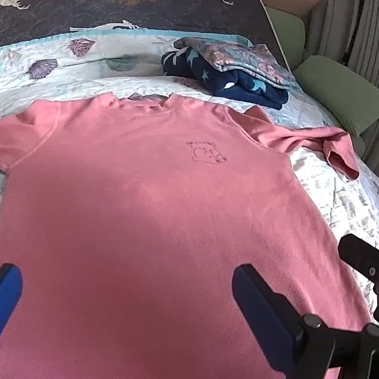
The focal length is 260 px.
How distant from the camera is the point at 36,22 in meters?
0.697

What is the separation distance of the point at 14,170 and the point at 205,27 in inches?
38.19

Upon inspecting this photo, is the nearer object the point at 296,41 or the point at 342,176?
the point at 342,176

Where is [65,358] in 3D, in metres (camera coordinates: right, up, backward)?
(-0.084, -0.127, -0.145)

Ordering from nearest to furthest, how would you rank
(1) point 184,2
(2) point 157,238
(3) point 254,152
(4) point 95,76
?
(2) point 157,238, (3) point 254,152, (4) point 95,76, (1) point 184,2

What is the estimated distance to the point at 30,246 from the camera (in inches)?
7.80

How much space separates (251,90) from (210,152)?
0.672ft

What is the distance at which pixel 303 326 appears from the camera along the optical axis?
72 mm

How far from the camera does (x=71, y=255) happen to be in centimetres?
21.2

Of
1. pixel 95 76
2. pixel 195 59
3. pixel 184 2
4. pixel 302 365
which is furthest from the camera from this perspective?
pixel 184 2

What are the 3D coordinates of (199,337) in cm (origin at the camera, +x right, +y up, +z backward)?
(1.4, -11.9, -18.6)

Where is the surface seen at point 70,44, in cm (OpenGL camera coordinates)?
(-35.3, 47.9, -67.6)

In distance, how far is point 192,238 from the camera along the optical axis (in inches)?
10.48

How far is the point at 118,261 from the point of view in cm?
22.6

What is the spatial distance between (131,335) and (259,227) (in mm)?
186

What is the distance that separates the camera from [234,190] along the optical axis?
333 millimetres

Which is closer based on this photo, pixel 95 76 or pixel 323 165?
pixel 323 165

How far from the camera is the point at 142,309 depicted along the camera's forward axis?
0.195m

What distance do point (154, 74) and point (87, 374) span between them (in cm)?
72.9

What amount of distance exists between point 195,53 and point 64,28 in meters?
0.582

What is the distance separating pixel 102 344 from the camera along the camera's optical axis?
163mm

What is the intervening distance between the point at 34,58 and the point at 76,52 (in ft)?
0.437
